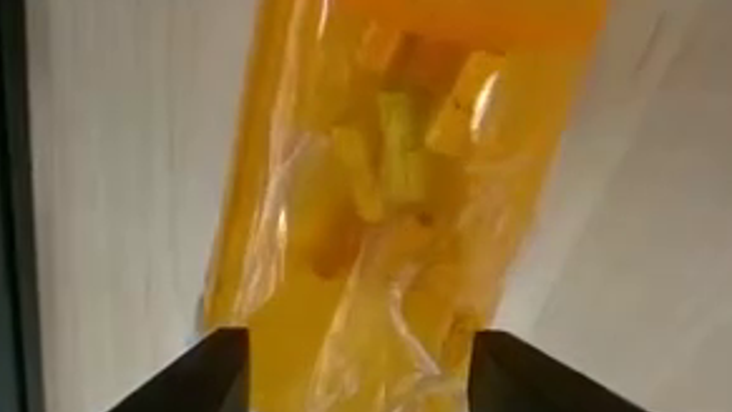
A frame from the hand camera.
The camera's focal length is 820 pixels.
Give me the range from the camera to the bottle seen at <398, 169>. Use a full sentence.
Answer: Seen from the camera, the bottle seen at <398, 169> lies at a depth of 0.107 m.
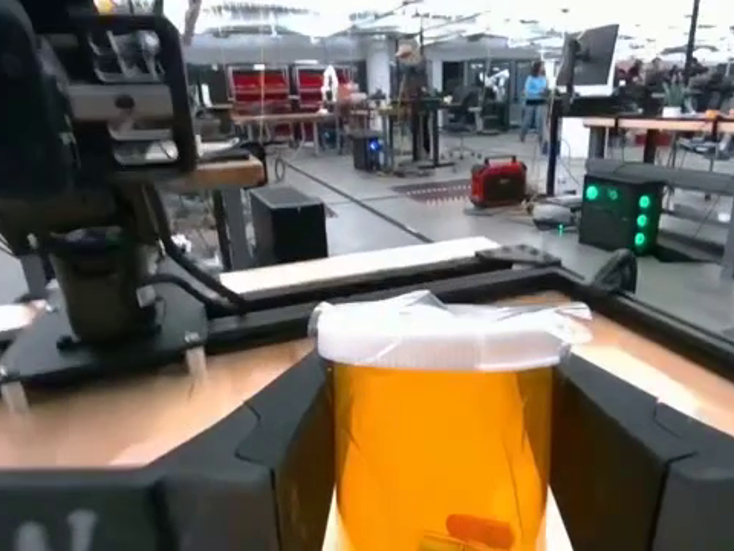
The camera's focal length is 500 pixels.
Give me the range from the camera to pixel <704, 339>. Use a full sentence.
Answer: Seen from the camera, pixel <704, 339> lies at a depth of 0.309 m.
